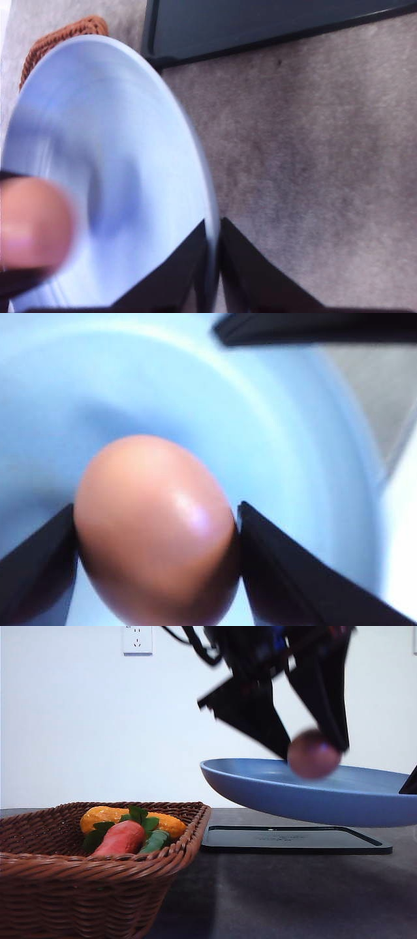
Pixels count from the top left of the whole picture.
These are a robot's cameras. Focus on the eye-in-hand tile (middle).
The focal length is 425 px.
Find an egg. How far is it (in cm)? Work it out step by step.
Pixel: (158, 534)
Edge pixels: (79, 537), (233, 535)
Size in pixels = sqrt((233 - 79)^2 + (537 - 535)^2) = 154 px
Actual size: about 3.9 cm
Depth = focal length * actual size / size in pixels = 425 * 3.9 / 154 = 10.8 cm
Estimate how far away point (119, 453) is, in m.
0.11
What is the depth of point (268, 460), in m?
0.20
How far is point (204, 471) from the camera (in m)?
0.12
